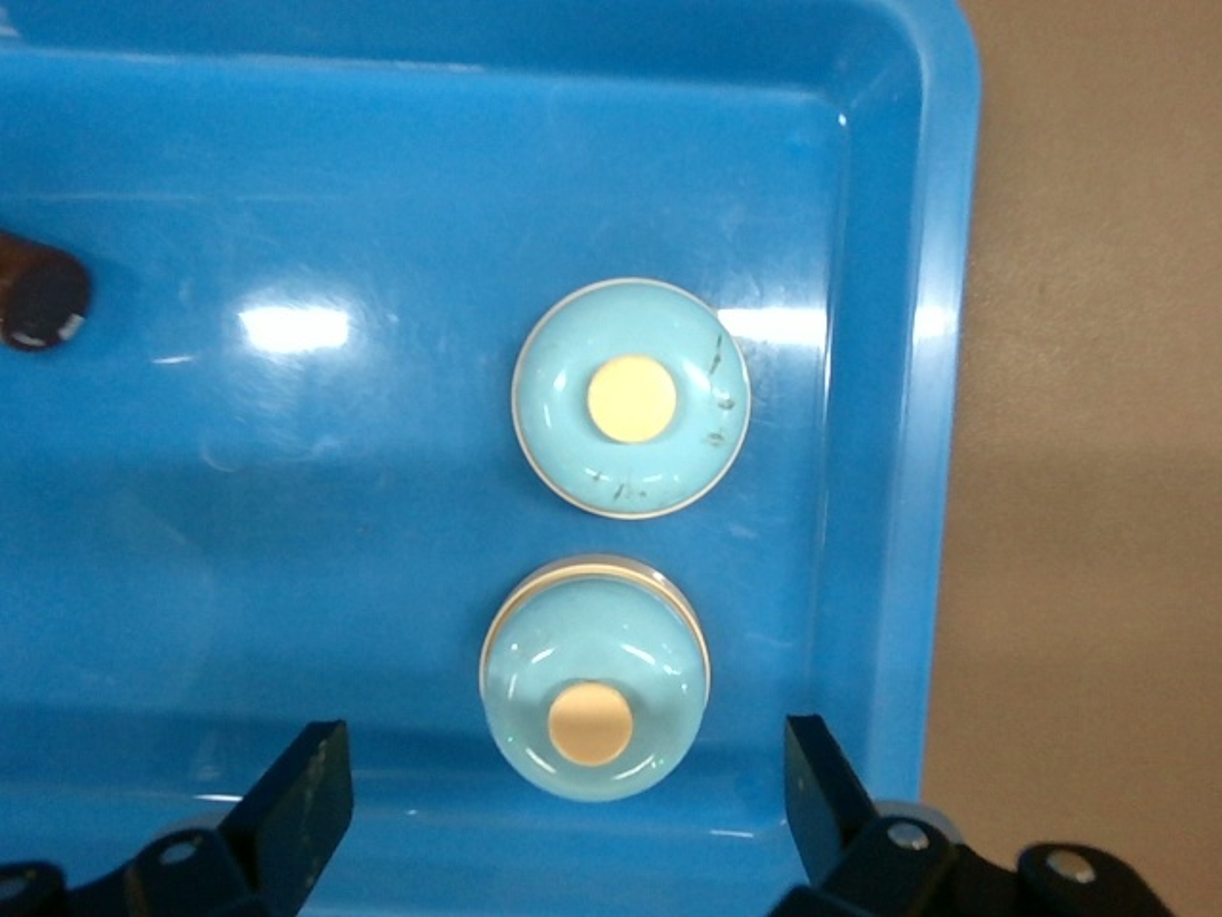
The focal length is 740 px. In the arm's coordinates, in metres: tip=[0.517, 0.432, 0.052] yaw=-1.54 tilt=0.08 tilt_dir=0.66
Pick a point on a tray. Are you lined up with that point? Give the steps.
Tray: pixel (277, 511)
Spot straight below the gripper: (571, 713)
Gap right in the image: about -0.089 m
Gap up in the image: about 0.044 m
Image right, in the arm's axes = (cos(yaw), sin(yaw)) = (cos(-1.54), sin(-1.54)) = (0.031, -1.000)
Image up, in the arm's axes = (-sin(yaw), cos(yaw)) = (1.000, 0.031)
Move = gap right * image right + gap up * image up = -0.089 * (0.031, -1.000) + 0.044 * (1.000, 0.031) = (0.041, 0.090) m
Target = tip + move = (0.517, 0.432) + (0.041, 0.090) = (0.558, 0.522) m
Distance to move = sqrt(0.041^2 + 0.090^2) = 0.099 m
Lined up (within 0.02 m)? 0.099 >= 0.02, so no
